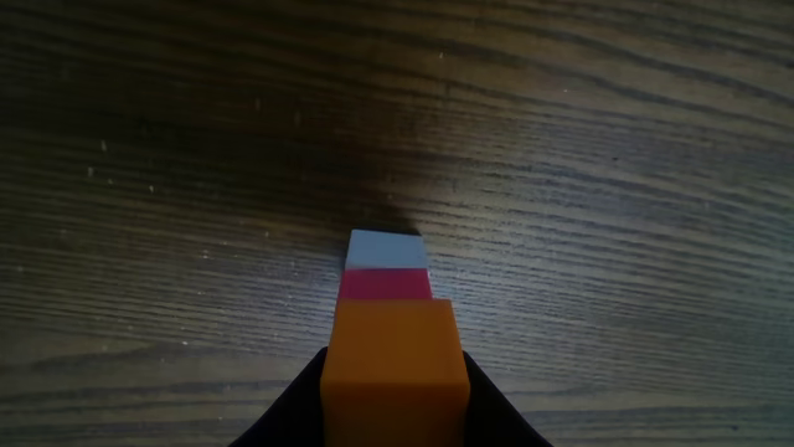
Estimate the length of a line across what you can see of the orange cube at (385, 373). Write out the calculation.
Physical size ≈ 2.7 cm
Opposite edges: (323, 373), (465, 373)
Size in pixels = 465 − 323 = 142 px
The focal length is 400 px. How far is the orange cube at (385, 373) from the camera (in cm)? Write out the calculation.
Distance = focal length × physical size ÷ size in pixels = 400 × 2.7 ÷ 142 = 7.6 cm
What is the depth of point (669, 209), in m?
0.142
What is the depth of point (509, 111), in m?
0.129
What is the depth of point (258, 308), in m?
0.155
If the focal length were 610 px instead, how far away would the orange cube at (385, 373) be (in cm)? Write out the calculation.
Distance = focal length × physical size ÷ size in pixels = 610 × 2.7 ÷ 142 = 11.6 cm
